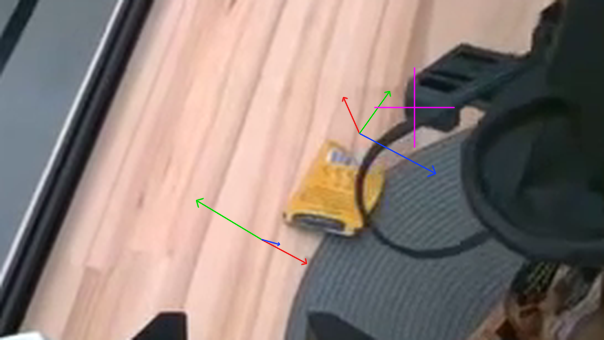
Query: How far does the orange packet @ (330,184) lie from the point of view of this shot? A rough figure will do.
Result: 54 cm.
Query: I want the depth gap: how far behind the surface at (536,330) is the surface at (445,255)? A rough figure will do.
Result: 9 cm.
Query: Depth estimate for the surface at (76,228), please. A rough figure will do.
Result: 58 cm.
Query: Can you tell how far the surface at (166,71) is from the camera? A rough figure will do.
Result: 65 cm.
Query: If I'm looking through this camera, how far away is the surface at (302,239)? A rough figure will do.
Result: 53 cm.
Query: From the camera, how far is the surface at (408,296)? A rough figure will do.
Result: 49 cm.
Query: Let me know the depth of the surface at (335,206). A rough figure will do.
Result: 53 cm.
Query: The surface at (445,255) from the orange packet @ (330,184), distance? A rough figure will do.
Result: 10 cm.
